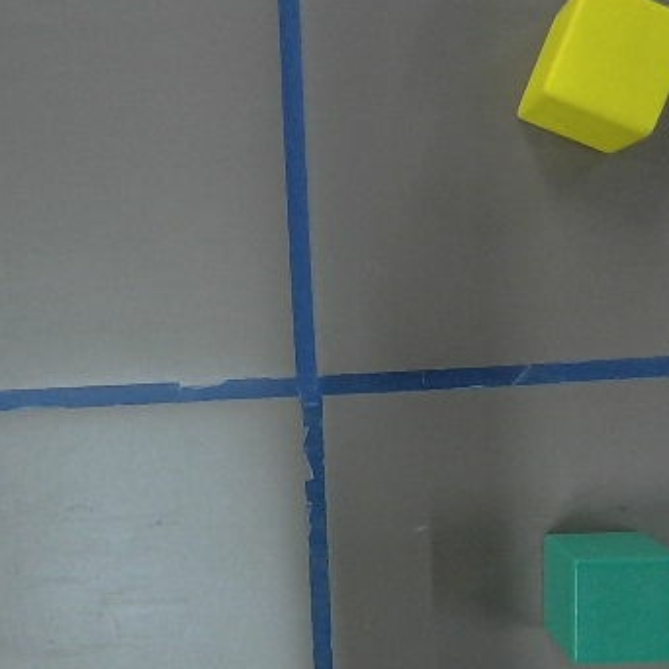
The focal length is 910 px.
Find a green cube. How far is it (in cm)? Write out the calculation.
Pixel: (611, 581)
Edge pixels: (613, 533), (613, 662)
Span in the image = 662 − 533 = 129 px
True span ≈ 6.2 cm
Distance from the camera = focal length × true span / span in the image = 910 × 6.2 / 129 = 43.7 cm
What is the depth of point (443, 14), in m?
0.416
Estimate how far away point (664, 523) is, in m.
0.451
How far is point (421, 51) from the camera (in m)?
0.419
